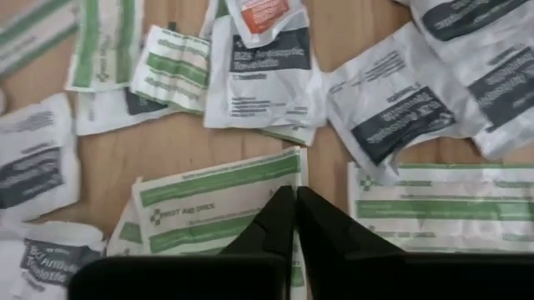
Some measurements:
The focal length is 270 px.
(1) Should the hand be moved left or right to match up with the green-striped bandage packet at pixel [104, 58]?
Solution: left
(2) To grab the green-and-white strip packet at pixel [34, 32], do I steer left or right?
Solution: left
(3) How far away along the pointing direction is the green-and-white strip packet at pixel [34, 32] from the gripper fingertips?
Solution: about 2.4 inches
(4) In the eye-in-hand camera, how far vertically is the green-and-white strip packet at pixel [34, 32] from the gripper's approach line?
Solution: up 2.5 inches
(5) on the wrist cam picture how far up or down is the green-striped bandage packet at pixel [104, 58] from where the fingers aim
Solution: up 2.0 inches
